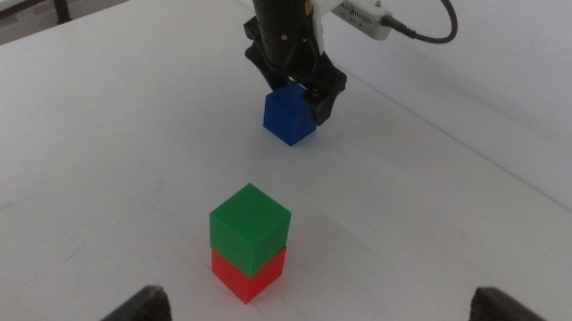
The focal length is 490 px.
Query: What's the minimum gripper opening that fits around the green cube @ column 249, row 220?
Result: 66 millimeters
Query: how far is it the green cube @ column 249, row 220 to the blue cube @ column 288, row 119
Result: 212 millimeters
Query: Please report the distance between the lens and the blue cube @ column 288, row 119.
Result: 592 millimeters
